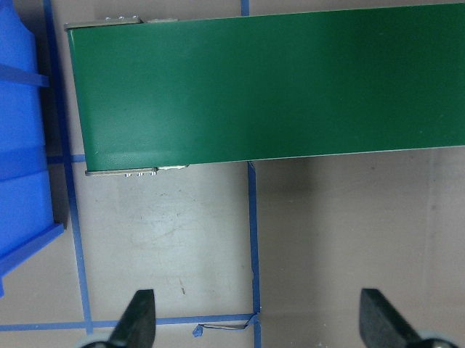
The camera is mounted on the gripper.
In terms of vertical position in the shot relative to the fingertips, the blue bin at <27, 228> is further up.
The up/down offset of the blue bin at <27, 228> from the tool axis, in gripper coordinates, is 27 mm down.
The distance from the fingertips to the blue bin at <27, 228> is 333 mm.
